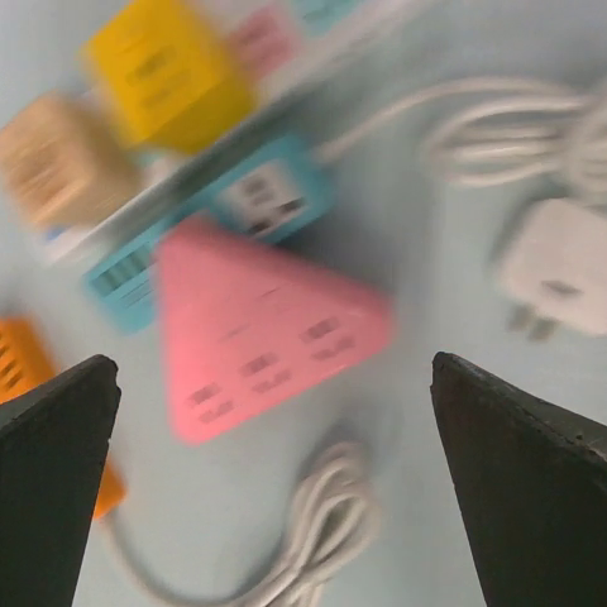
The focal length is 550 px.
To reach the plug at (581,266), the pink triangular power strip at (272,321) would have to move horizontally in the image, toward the right.
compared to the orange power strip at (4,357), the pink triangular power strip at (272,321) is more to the right in this shot.
